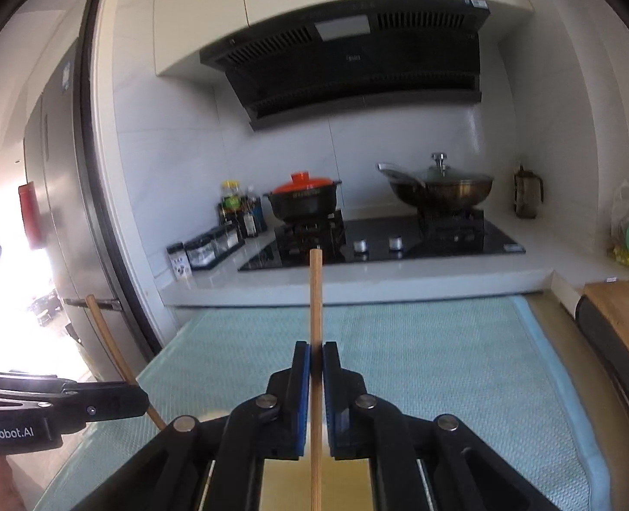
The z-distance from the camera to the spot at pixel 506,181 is 82.6 cm.
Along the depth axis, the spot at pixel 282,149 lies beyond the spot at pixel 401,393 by 72.1 cm.
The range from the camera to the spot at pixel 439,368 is 33.4 cm.
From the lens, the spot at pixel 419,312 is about 47.2 cm away.
